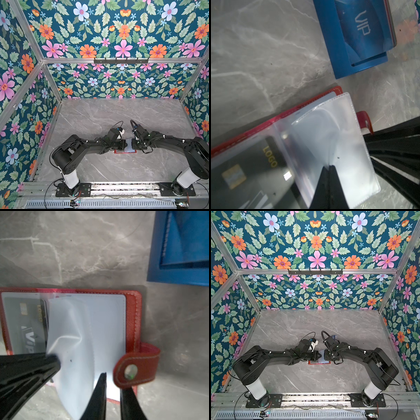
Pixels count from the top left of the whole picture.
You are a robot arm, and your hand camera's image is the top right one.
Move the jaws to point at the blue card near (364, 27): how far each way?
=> right 3.8 centimetres and up 10.2 centimetres
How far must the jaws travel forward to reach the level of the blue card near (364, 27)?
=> 8.3 centimetres
